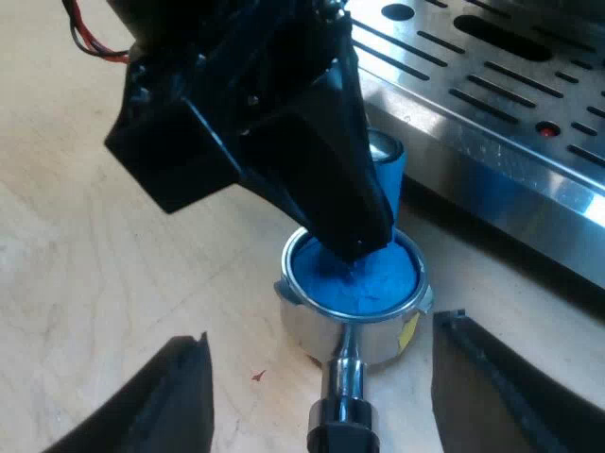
At what distance from the camera does the handle seen at [341, 427] appear?
=> Roughly 0.202 m from the viewpoint.
Is the table seen at [95, 283] nearer the camera than the holder seen at [302, 326] is?
=> Nope.
How much distance separates the camera from the tamper seen at [369, 283]?
=> 0.217 m, roughly.
